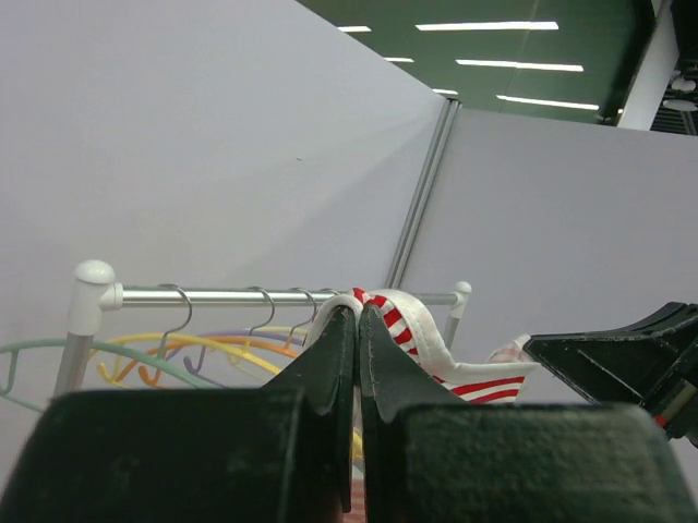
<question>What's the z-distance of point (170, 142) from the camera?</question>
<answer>That's 603mm.</answer>
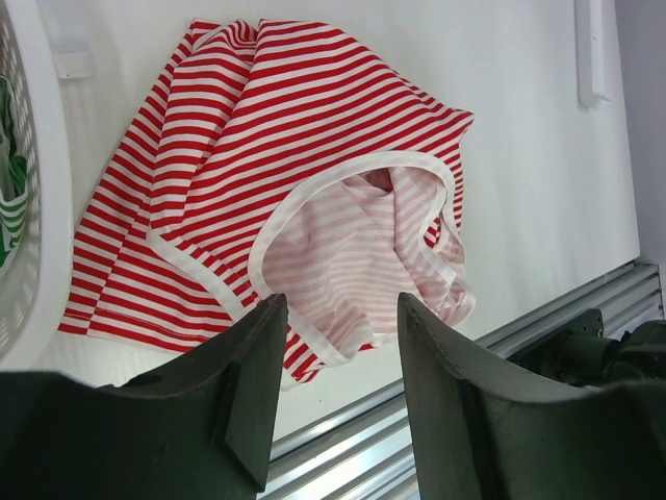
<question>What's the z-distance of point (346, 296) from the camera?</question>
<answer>That's 314mm.</answer>
